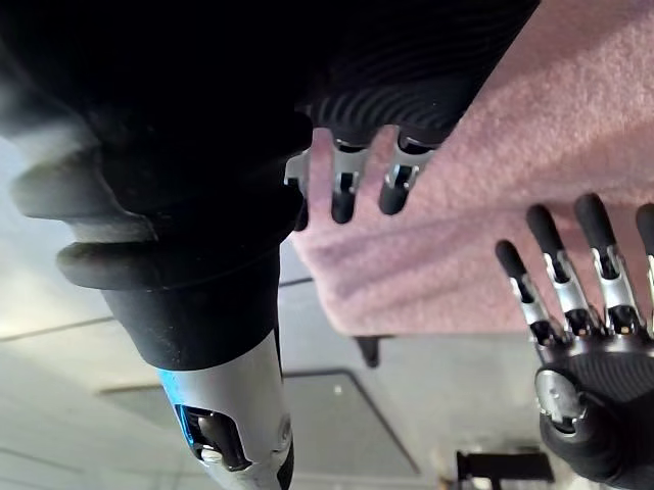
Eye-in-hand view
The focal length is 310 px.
From where this photo was taken, how far away is point (508, 195)? approx. 20.7 centimetres
From where this photo was taken, how far away is point (261, 307)? approx. 6.5 centimetres
From where this photo was taken, how far away is point (516, 110)? approx. 18.0 centimetres
From where this photo was taken, how far away is point (510, 172)? approx. 19.6 centimetres
From where this photo was taken, how far away is point (573, 274)? approx. 20.5 centimetres
From where this photo was taken, how far away is point (202, 404)? approx. 6.7 centimetres
Depth estimate for point (388, 241), please. approx. 24.9 centimetres
